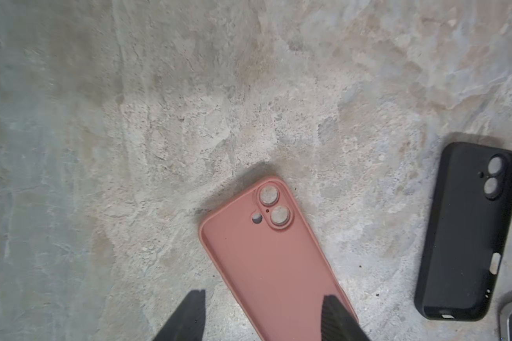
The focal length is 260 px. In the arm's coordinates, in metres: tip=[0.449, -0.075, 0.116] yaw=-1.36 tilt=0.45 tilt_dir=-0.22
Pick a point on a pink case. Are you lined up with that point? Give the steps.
Pink case: at (266, 268)
Going straight down, the gripper lands at: (233, 217)
Error right in the image ≈ 0.026 m
Error up in the image ≈ -0.041 m
Image right, in the arm's axes = (cos(yaw), sin(yaw)) = (cos(-1.36), sin(-1.36)) = (0.209, -0.978)
Image up, in the arm's axes = (-sin(yaw), cos(yaw)) = (0.978, 0.209)
Move = error right × image right + error up × image up = 0.026 × (0.209, -0.978) + (-0.041) × (0.978, 0.209) = (-0.035, -0.034) m
Goal = tip + move = (0.449, -0.075) + (-0.035, -0.034) = (0.414, -0.109) m
Distance to move = √((-0.035)² + (-0.034)²) = 0.049 m
Lined up (within 0.02 m)? 0.049 ≥ 0.02, so no
